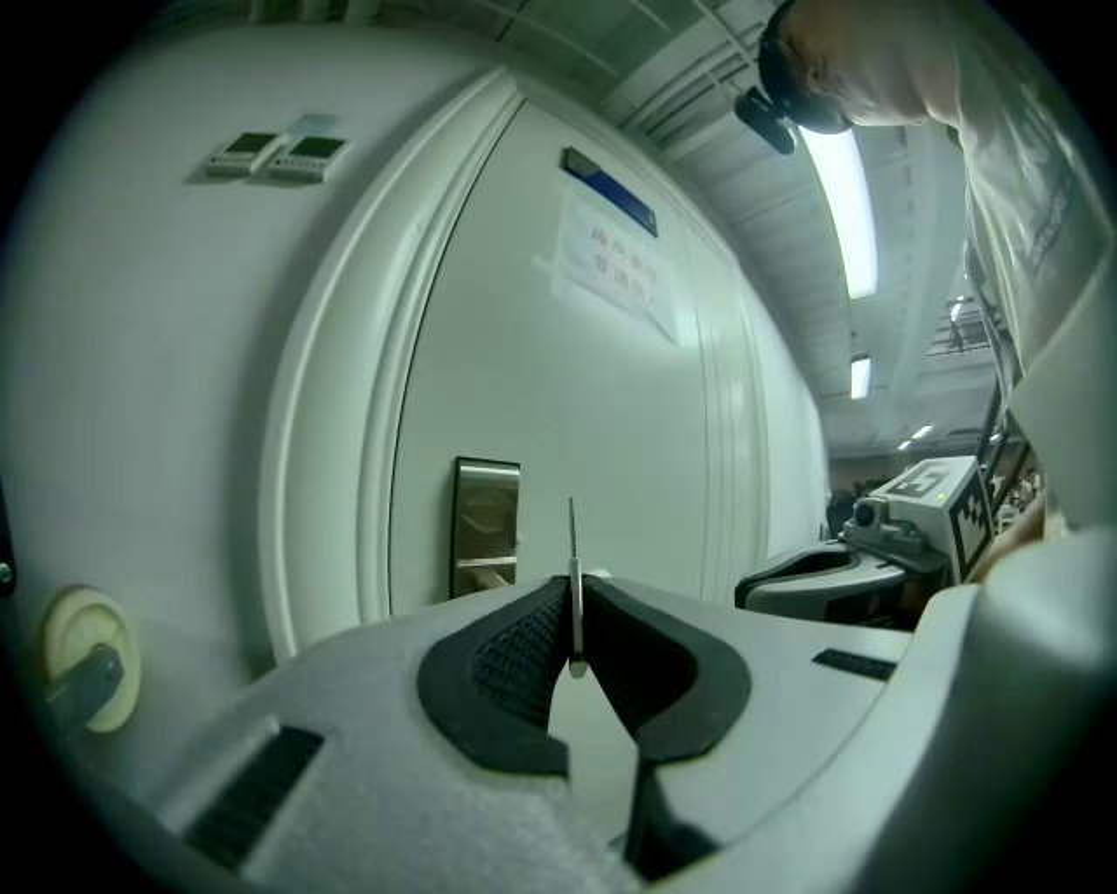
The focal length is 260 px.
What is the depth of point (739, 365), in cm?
71.4
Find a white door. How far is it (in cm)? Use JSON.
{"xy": [592, 402], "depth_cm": 36.2}
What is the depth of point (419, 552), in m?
0.225
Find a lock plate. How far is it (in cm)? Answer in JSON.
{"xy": [486, 524], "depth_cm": 25.6}
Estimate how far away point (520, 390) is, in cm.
30.1
